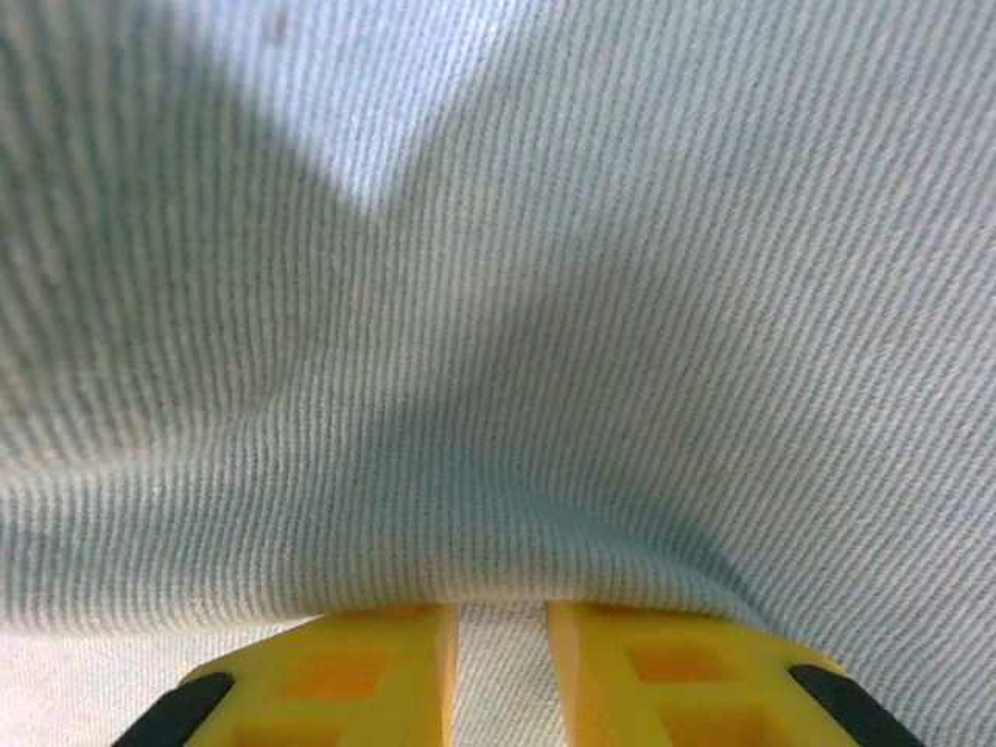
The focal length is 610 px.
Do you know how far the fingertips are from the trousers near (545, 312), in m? Approx. 0.047 meters
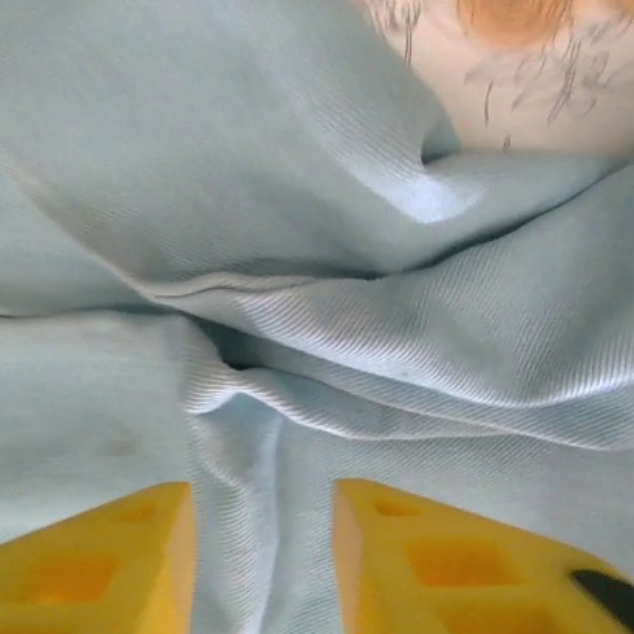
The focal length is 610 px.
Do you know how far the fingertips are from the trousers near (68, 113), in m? Approx. 0.129 meters
